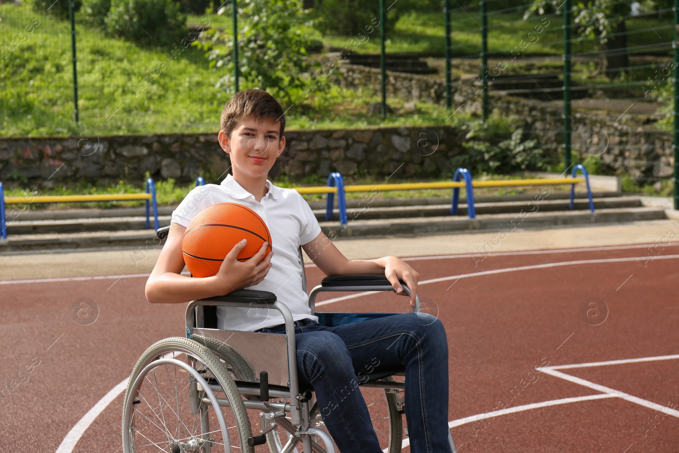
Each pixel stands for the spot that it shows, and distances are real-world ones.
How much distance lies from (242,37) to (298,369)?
14.3 metres

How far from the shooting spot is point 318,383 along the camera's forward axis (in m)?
2.59

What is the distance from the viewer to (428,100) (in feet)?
62.6

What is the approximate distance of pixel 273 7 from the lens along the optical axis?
16.1m

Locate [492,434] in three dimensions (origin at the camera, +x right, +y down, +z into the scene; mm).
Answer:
(813, 1107, 3859)

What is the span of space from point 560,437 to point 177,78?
16421mm

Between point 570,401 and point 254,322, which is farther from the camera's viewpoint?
point 570,401

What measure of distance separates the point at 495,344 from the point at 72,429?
312 cm

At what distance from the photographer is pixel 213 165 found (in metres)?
14.8

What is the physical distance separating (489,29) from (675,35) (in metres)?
18.5

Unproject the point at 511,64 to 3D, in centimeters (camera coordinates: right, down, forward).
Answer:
(510, -479, 2153)

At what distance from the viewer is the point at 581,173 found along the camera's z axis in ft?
51.5

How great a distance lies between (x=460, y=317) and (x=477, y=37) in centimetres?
2620

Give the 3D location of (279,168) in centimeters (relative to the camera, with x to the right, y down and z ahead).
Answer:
(-126, -120, 1510)

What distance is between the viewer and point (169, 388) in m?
4.73

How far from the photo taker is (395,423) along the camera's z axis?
10.6 feet

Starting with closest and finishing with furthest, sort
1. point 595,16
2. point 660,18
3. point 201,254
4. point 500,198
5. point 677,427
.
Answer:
point 201,254 < point 677,427 < point 500,198 < point 595,16 < point 660,18

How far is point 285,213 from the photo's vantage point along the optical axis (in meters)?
3.13

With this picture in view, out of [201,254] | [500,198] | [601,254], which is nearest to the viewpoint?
[201,254]

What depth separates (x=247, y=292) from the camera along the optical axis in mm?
2605

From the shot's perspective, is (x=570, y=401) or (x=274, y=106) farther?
(x=570, y=401)

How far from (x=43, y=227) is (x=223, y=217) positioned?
993 cm
